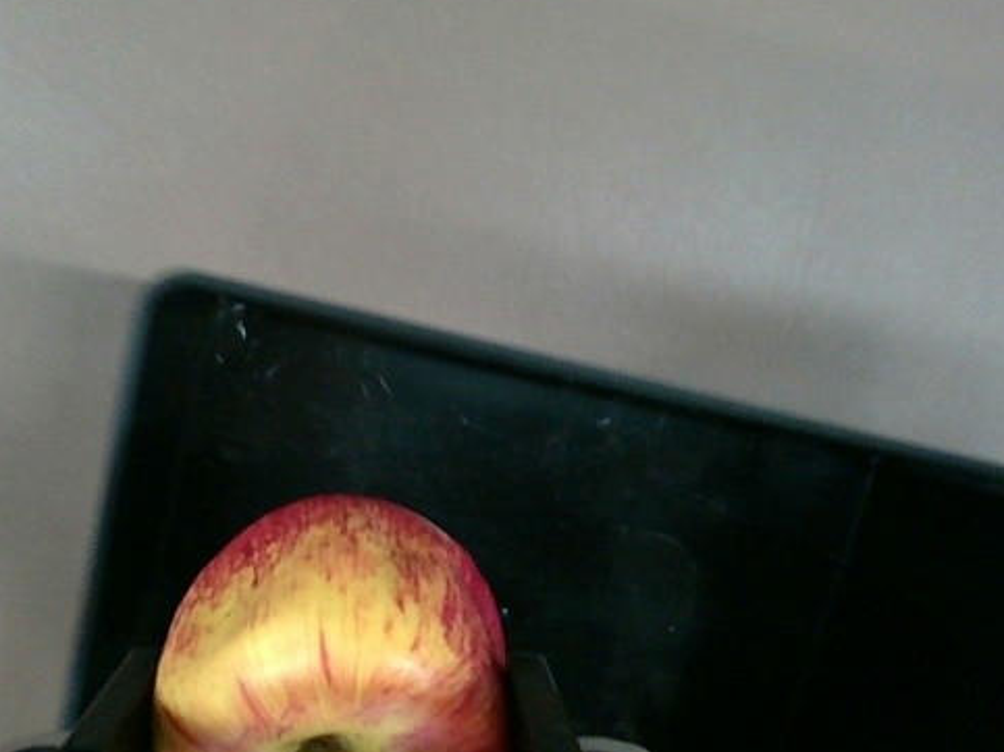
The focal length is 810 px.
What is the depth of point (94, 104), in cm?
30.4
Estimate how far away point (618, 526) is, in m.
0.353
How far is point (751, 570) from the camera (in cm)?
36.3
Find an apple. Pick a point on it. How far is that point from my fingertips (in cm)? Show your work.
Where the fingertips would meet: at (336, 714), depth ~ 16.4 cm
Apple: at (331, 738), depth ~ 13.6 cm
Ahead = object depth - fingertip depth = 13.6 - 16.4 = -2.8 cm
Right of the fingertips ~ 0.1 cm
Down from the fingertips ~ -0.6 cm
Distance = sqrt(ahead**2 + right**2 + down**2) = sqrt((-2.8)**2 + 0.1**2 + (-0.6)**2) = 2.9 cm
